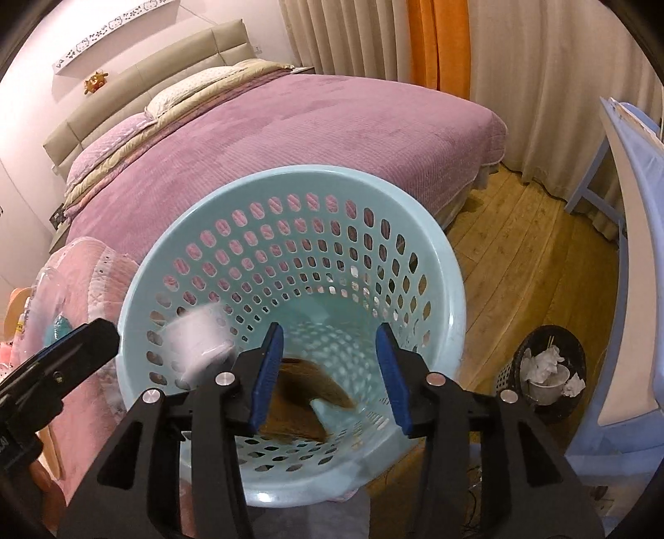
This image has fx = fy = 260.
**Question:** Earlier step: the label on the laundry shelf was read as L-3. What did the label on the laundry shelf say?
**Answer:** L-3

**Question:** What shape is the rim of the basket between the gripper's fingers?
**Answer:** Round

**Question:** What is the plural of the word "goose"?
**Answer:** Geese

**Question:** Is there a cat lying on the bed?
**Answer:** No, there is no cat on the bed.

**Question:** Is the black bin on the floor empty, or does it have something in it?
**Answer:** It has trash in it

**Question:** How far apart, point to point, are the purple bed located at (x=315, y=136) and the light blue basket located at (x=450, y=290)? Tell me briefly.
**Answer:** roughly 0.634 meters

